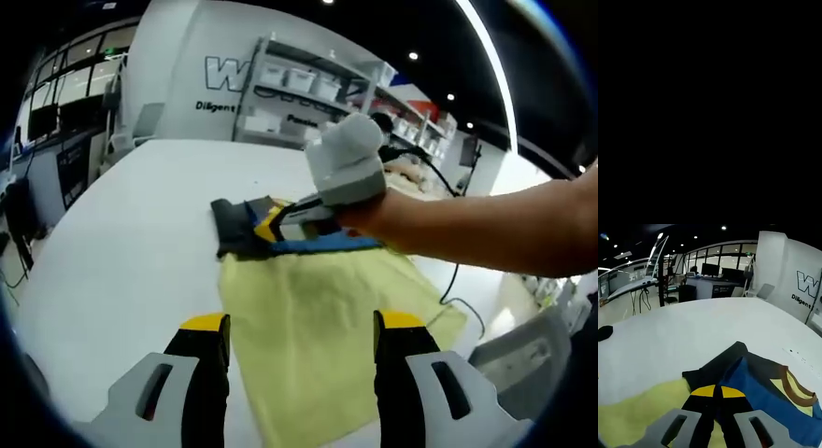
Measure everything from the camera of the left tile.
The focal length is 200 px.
point [388, 237] vs point [257, 74] farther: Point [257, 74]
range to the pale yellow template seen at [318, 326]: 0.200 metres
more distant of point [292, 122] / point [171, 336]: Point [292, 122]
range to point [340, 74]: 2.262 metres
